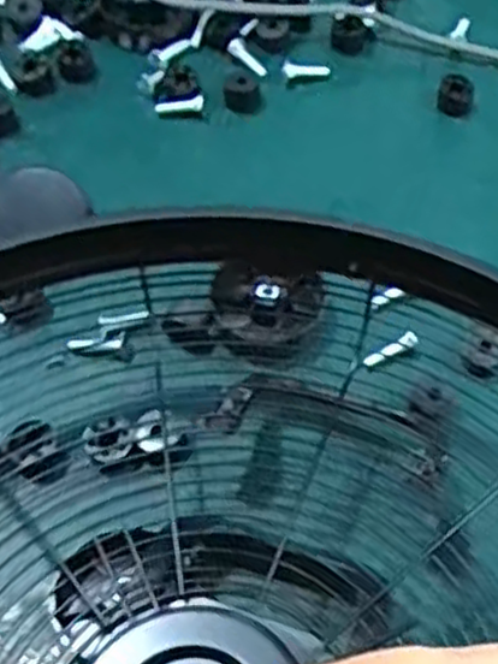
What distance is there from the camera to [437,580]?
44.8cm

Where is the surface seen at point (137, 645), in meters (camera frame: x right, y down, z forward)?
(-0.042, 0.119, 0.346)

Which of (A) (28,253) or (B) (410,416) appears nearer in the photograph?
(A) (28,253)

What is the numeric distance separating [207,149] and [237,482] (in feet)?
0.812

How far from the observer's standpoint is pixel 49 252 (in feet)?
1.433

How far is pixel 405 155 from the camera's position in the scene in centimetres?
61.8

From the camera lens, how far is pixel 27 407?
1.544 feet

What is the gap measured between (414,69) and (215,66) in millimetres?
141

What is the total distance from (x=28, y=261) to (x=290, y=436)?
0.156 metres

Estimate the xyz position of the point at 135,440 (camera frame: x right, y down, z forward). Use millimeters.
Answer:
(-58, 56, 476)

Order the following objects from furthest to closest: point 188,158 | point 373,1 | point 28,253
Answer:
point 373,1, point 188,158, point 28,253

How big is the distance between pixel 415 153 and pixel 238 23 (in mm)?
164

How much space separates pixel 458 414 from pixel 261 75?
0.294 m

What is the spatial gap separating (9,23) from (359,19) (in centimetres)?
24.5

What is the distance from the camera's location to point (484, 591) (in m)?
0.450

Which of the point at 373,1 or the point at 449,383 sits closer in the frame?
the point at 449,383

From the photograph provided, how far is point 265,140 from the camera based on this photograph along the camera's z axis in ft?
2.037

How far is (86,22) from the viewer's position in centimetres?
66.7

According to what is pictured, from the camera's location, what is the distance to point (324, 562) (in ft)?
1.428

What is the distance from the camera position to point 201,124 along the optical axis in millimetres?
636

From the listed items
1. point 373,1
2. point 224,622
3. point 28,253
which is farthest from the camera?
point 373,1

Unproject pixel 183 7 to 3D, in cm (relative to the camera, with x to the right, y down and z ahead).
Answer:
(-4.5, -22.9, 67.6)
